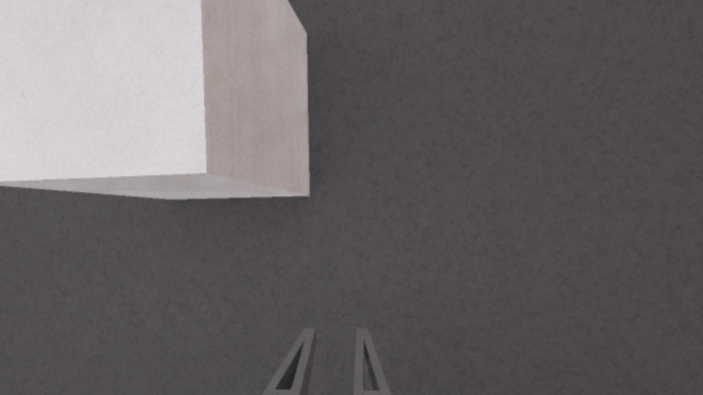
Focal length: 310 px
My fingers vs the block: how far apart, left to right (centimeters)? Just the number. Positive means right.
-3.7
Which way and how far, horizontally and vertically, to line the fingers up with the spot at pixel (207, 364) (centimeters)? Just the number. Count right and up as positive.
[-5.7, -4.6]
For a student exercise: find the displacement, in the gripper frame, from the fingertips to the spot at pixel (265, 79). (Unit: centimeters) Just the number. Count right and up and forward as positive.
[-2.0, 6.0, 3.0]
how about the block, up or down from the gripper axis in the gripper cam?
up
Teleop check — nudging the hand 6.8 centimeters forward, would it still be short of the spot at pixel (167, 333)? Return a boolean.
false
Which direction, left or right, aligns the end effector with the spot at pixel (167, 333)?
left
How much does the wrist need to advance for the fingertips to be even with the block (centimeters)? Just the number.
0.6
